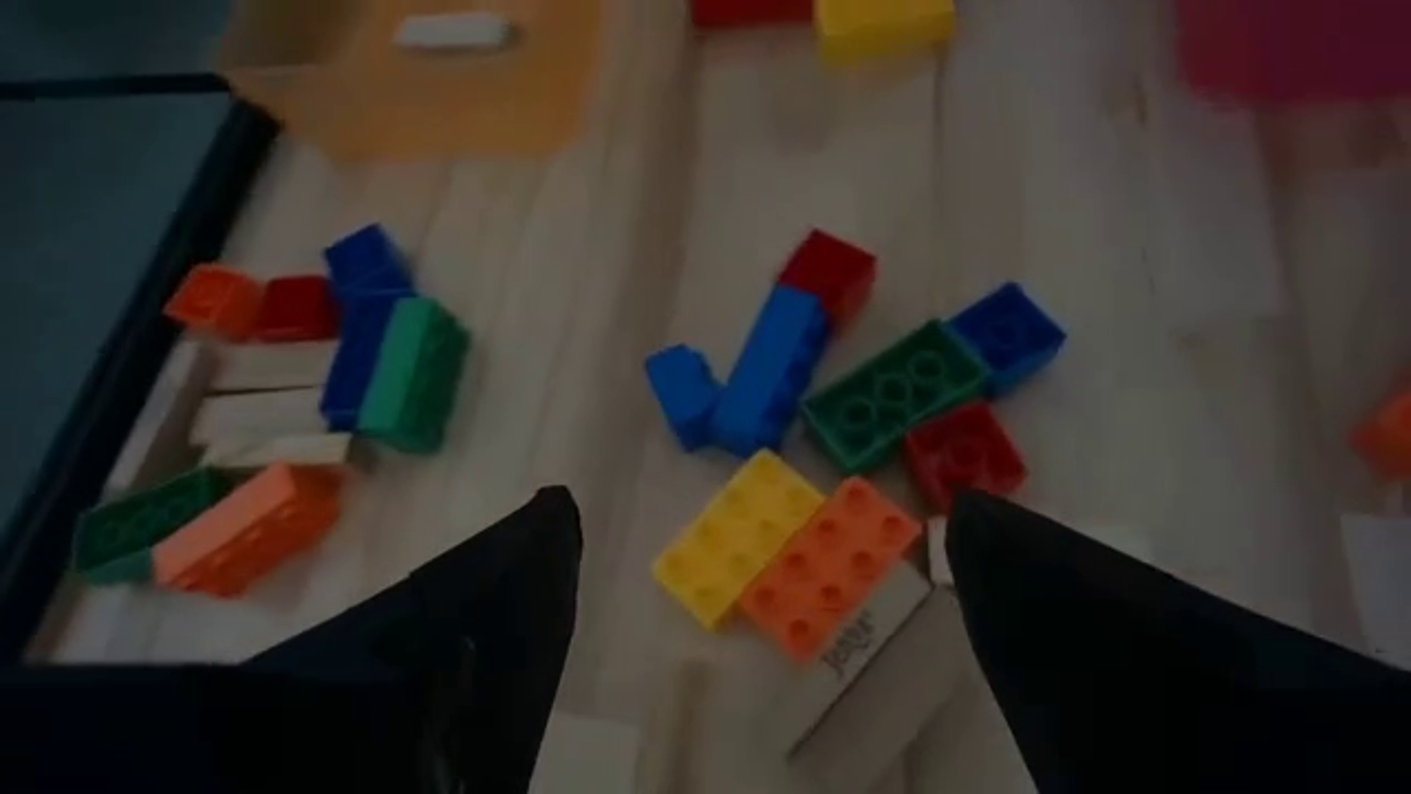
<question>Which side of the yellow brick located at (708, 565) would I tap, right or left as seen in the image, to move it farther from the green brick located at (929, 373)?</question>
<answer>right</answer>
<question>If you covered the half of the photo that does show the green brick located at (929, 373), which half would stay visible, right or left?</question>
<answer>left</answer>
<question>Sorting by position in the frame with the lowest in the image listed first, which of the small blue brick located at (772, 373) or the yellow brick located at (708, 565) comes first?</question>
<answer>the yellow brick</answer>
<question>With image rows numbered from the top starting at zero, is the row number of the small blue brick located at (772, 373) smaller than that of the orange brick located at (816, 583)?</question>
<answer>yes</answer>
